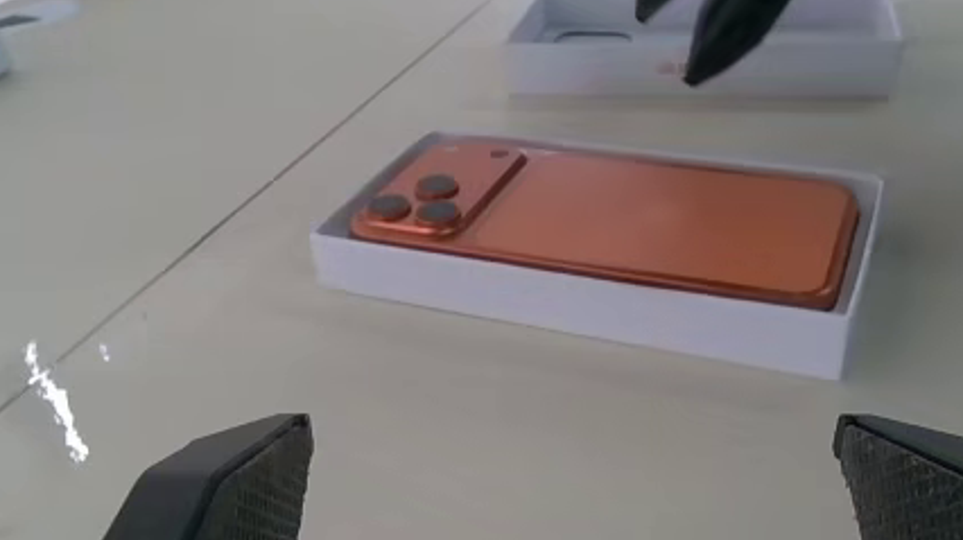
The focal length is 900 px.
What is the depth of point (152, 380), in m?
0.28
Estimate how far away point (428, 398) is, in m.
0.26
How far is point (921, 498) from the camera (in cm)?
8.5
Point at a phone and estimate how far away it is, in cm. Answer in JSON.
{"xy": [753, 236], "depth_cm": 27.5}
